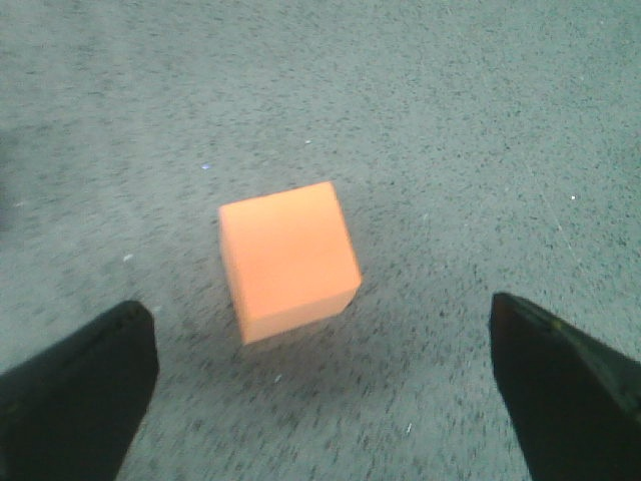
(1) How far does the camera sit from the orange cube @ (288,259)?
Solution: That's 24 cm.
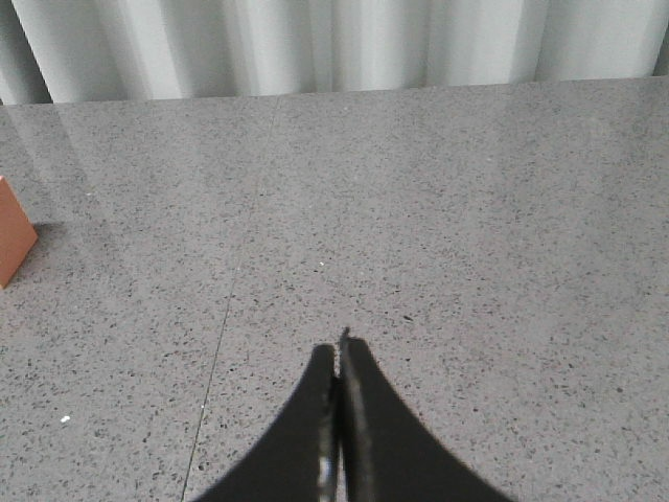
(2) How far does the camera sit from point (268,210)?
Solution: That's 44 cm.
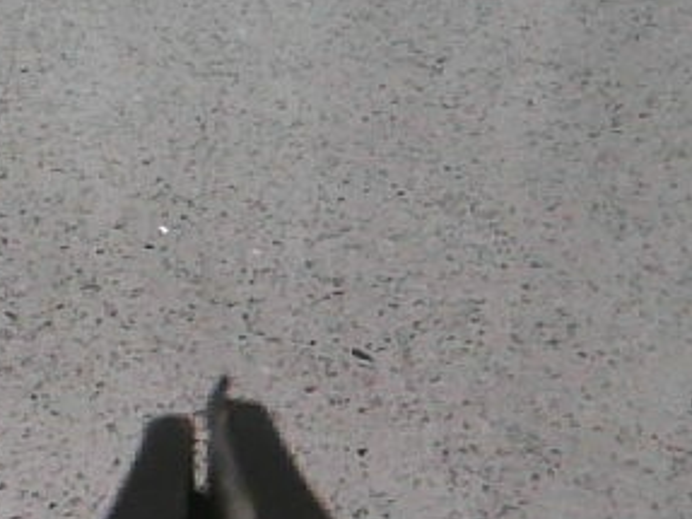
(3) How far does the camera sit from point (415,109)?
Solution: That's 43 cm.
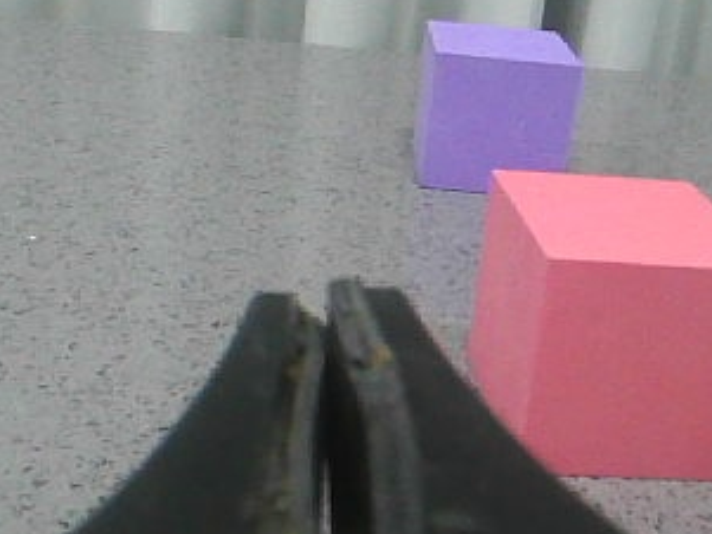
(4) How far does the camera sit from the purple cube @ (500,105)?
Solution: That's 48 cm.
